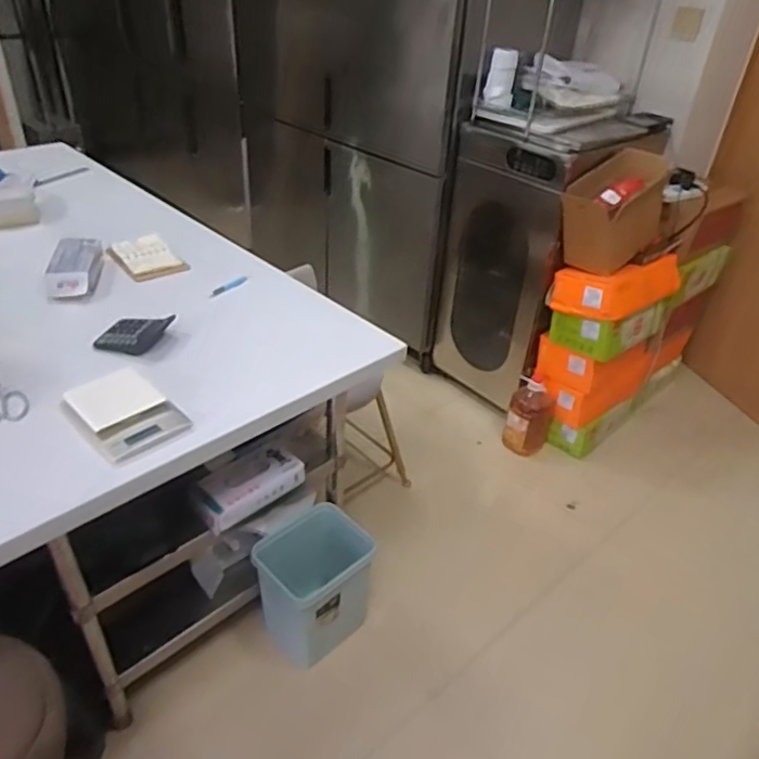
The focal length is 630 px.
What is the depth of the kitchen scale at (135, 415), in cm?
117.0
